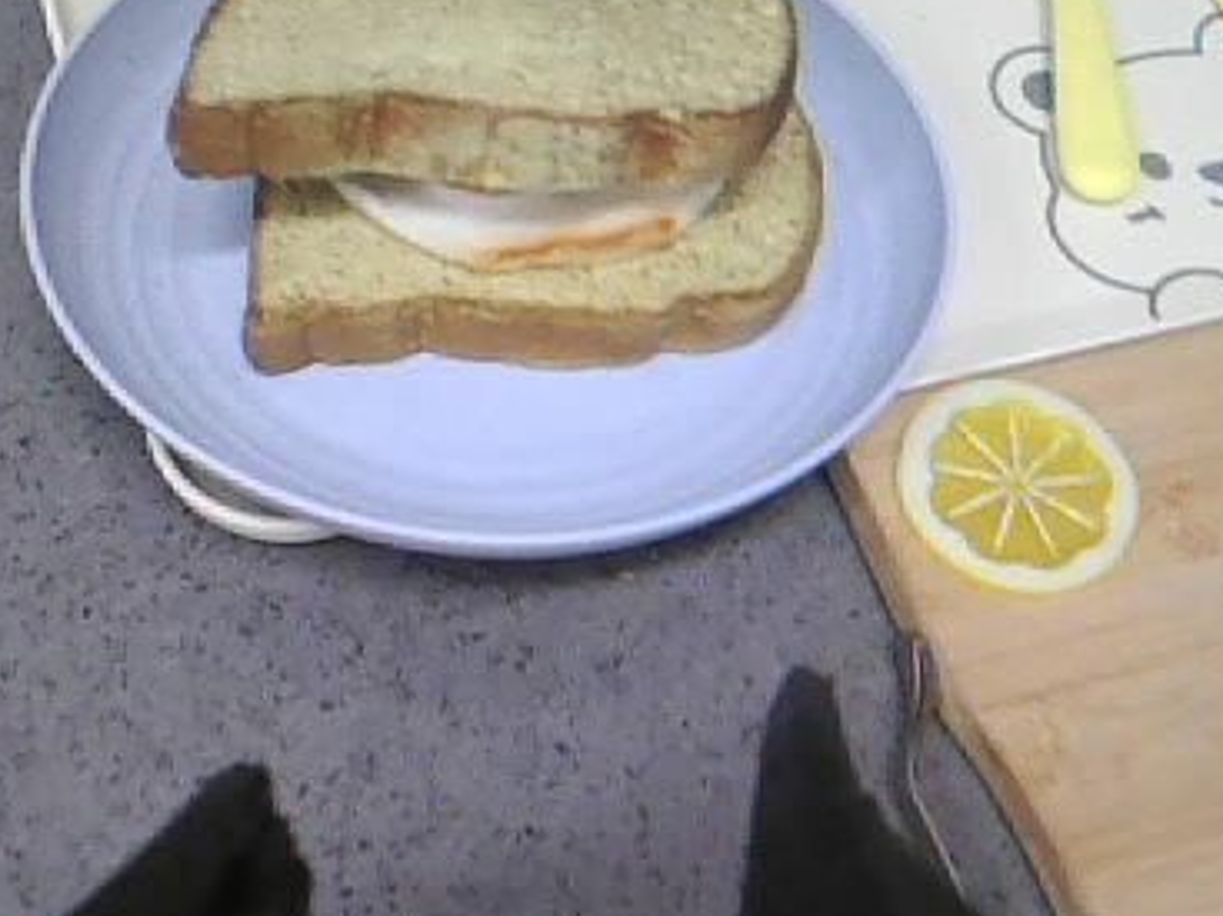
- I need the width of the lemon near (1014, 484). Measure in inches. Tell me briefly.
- That'd be about 2.2in.
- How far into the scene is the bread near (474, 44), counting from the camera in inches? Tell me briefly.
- Depth: 14.7in.
